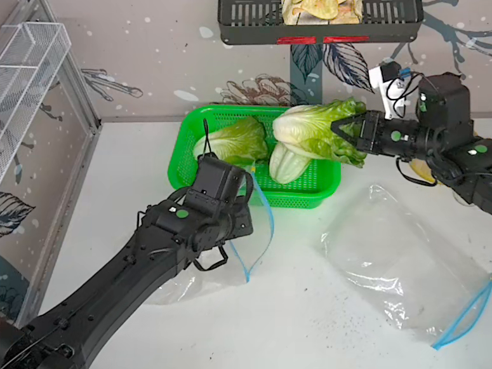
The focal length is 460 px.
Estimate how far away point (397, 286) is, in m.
0.88
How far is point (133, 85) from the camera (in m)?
1.21
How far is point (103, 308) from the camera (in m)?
0.47
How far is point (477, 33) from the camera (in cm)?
112.1
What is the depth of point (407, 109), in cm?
71.6
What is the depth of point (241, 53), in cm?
115.2
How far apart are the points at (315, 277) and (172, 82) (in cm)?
62.4
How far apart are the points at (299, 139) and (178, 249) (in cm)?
33.4
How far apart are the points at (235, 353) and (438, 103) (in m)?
0.57
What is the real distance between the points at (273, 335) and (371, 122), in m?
0.45
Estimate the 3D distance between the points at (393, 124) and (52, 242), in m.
0.83
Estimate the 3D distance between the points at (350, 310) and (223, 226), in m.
0.36
